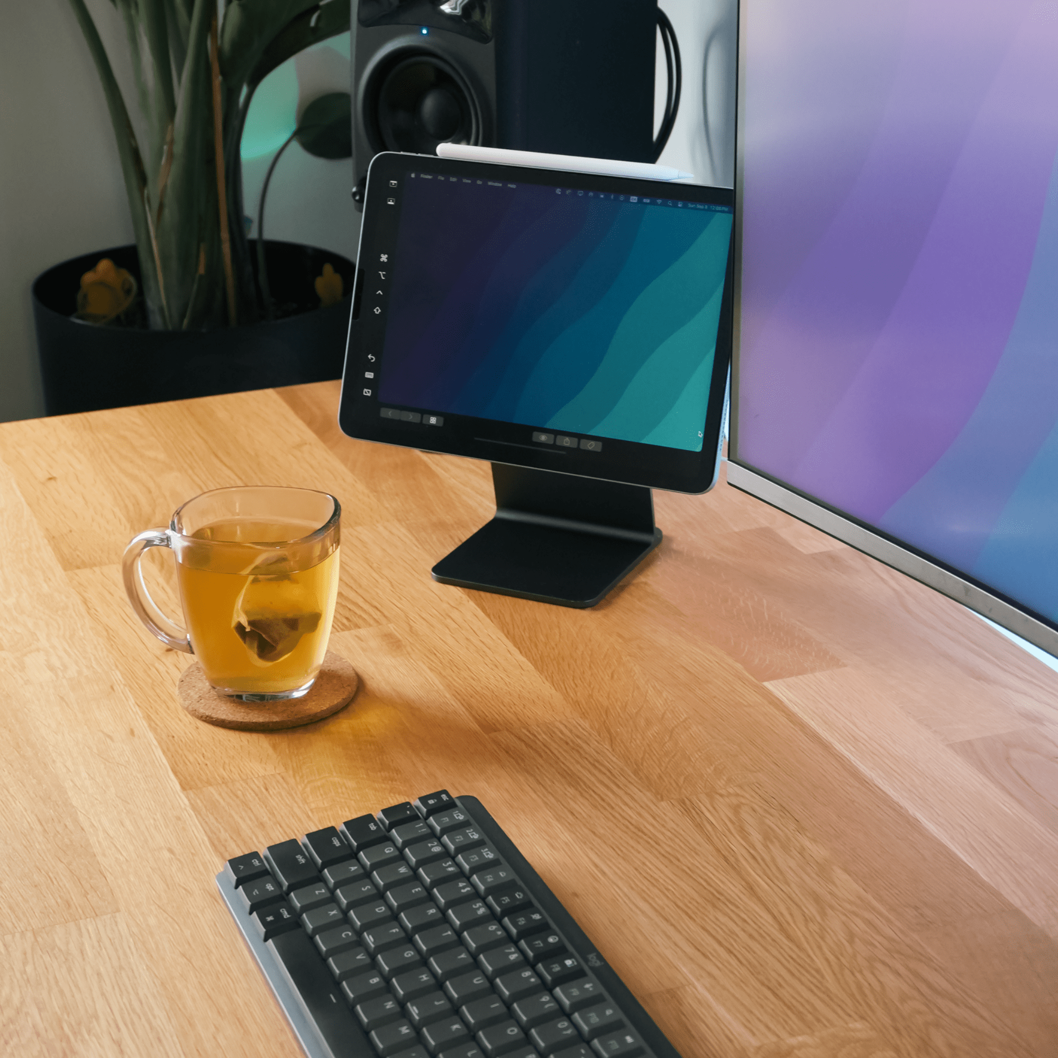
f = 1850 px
Operator: What's the minimum gripper opening that fits around the glass mug at (x=248, y=586) (cm)? Reply in plain English.
Robot: Measured across, the glass mug at (x=248, y=586) comes to 11.3 cm.
Operator: what length is the black plant pot at (x=185, y=353)
(in cm) Reply in plain English.
Robot: The true length of the black plant pot at (x=185, y=353), not its pixel size, is 32.3 cm.
Operator: How big is the cork coaster at (x=270, y=712) along its longest side (cm)? Reply in plain English.
Robot: At its longest, the cork coaster at (x=270, y=712) measures roughly 9.1 cm.
Operator: which is deeper the glass mug at (x=248, y=586) or the black plant pot at (x=185, y=353)
Reply in plain English.
Robot: As for the glass mug at (x=248, y=586) and the black plant pot at (x=185, y=353), the farther away is the black plant pot.
Operator: Please compare the black tablet stand at (x=554, y=537) and the cork coaster at (x=270, y=712) and say which is nearer to the camera. Reply in plain English.
Robot: Of the black tablet stand at (x=554, y=537) and the cork coaster at (x=270, y=712), the camera is closer to the cork coaster.
